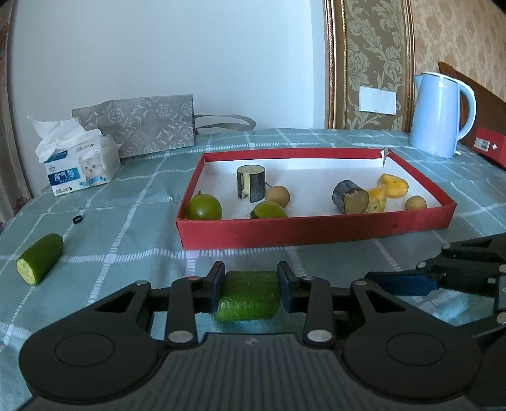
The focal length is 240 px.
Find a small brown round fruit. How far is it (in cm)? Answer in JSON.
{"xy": [278, 194], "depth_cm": 25.7}
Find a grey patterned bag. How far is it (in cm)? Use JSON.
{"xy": [145, 124], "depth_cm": 45.1}
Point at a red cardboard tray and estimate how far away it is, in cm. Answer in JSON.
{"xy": [310, 173], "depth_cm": 35.5}
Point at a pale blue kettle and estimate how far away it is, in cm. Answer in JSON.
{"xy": [436, 134], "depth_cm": 47.3}
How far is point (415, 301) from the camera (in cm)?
14.7
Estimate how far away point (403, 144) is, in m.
0.550
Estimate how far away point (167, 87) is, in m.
0.681
